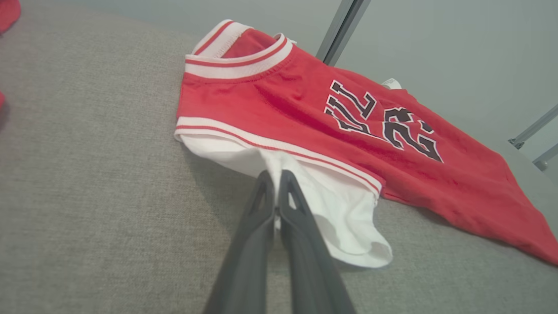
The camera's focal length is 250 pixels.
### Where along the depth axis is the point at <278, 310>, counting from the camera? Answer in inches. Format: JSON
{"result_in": 5.1}

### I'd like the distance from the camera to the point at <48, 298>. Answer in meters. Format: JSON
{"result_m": 0.100}

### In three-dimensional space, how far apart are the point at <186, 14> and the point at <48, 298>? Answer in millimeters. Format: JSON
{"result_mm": 585}

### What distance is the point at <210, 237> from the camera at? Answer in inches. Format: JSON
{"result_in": 5.5}

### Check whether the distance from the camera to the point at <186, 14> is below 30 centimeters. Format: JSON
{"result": false}

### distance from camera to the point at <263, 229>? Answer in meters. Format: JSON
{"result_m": 0.075}

